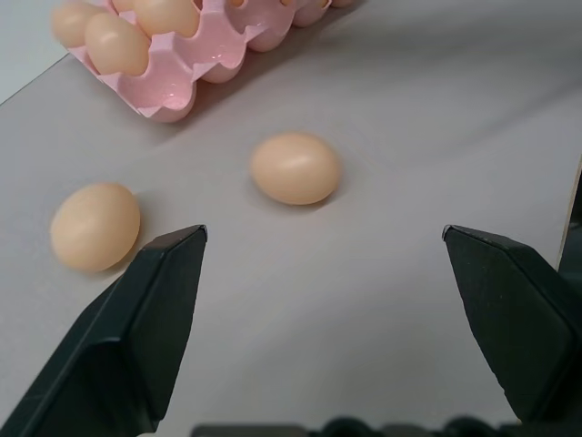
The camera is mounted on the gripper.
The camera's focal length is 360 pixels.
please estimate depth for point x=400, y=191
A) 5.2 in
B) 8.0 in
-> B) 8.0 in
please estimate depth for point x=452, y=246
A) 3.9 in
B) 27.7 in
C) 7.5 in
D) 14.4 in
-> A) 3.9 in
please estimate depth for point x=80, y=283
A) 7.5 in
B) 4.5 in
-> A) 7.5 in
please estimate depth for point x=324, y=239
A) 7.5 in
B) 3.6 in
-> A) 7.5 in
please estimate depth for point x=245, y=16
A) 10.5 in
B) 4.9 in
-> A) 10.5 in
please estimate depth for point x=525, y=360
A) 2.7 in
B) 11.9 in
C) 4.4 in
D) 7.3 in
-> A) 2.7 in
